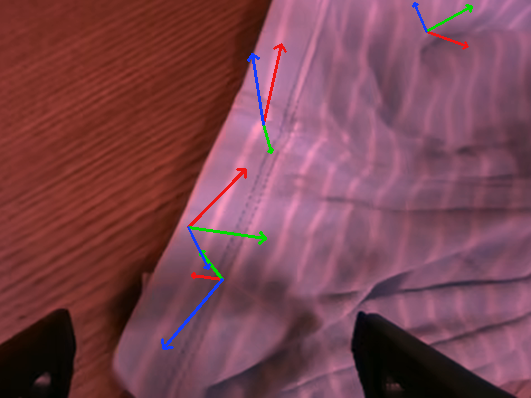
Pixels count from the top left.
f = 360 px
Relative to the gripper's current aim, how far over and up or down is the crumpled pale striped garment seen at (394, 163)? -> The move is 0.066 metres right and 0.024 metres up.
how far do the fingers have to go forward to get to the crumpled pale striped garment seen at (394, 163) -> The crumpled pale striped garment seen at (394, 163) is 0.060 metres ahead.
